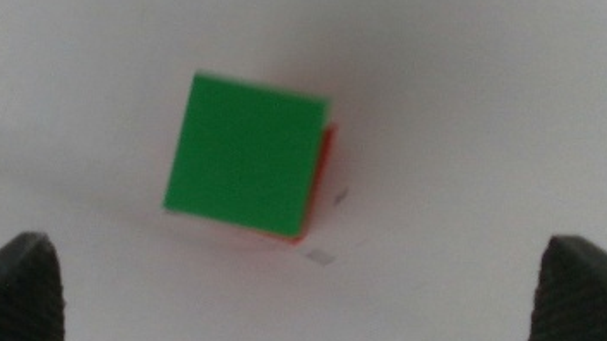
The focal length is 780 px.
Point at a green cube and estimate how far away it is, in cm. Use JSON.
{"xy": [243, 152], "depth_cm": 25.7}
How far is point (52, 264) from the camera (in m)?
0.115
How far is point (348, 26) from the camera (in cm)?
37.0
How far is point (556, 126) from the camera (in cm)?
35.5
